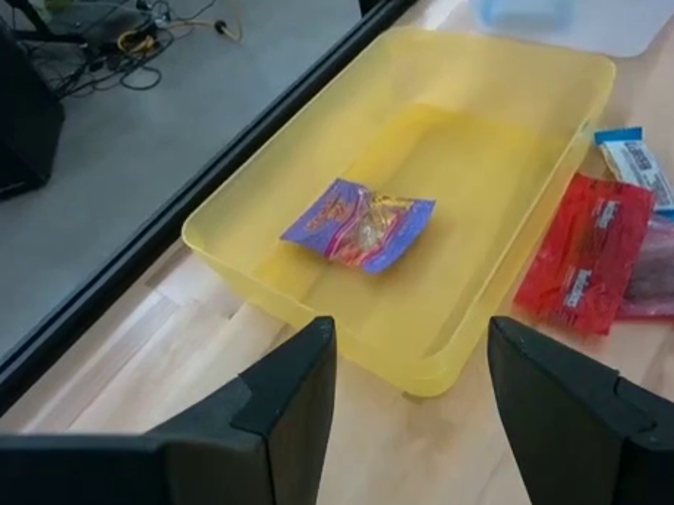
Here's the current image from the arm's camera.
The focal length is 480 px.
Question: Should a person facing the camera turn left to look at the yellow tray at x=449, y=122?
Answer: Yes

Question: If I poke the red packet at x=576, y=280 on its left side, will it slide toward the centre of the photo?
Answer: No

